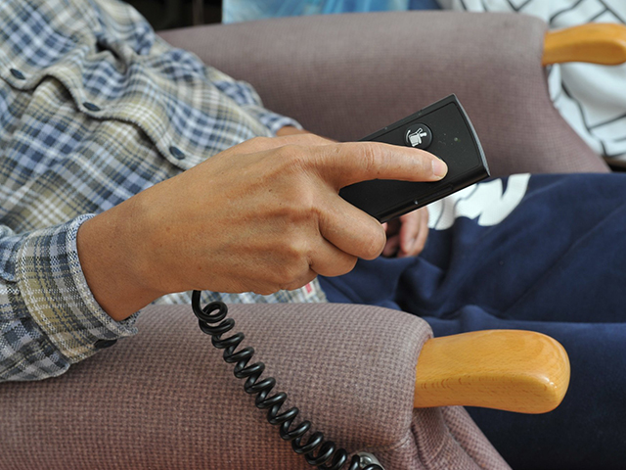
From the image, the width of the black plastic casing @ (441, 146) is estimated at 5.8 cm.
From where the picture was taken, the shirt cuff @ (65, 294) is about 58.1 cm away.
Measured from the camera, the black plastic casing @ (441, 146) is 55.0 cm away.
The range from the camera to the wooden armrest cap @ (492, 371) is 52.1 cm.
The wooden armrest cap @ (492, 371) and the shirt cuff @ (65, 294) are 28.7 cm apart.
